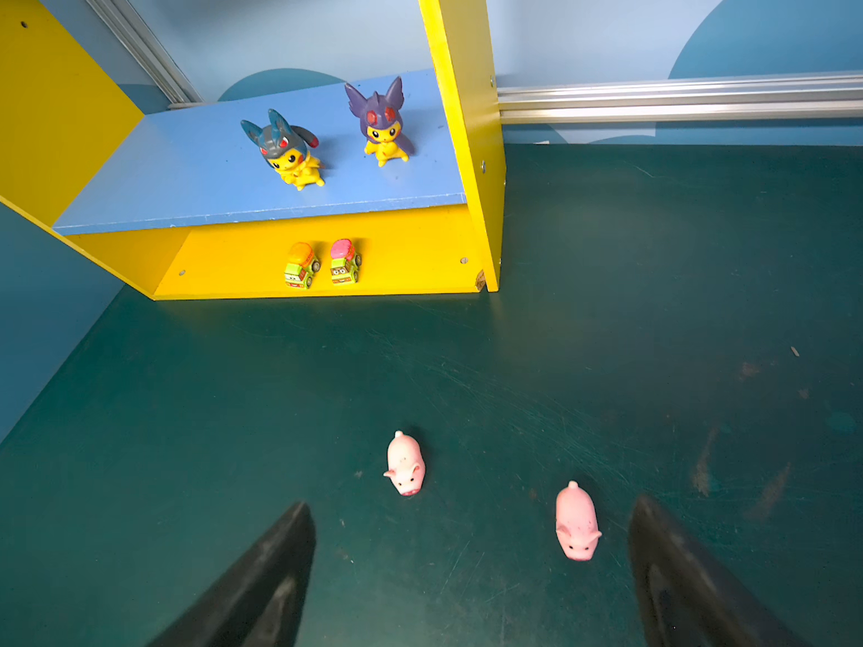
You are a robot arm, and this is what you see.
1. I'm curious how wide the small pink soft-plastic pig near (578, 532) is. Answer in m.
0.032
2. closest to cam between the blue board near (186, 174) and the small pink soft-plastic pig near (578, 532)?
small pink soft-plastic pig
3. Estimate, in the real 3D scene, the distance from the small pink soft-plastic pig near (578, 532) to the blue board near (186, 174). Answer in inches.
21.0
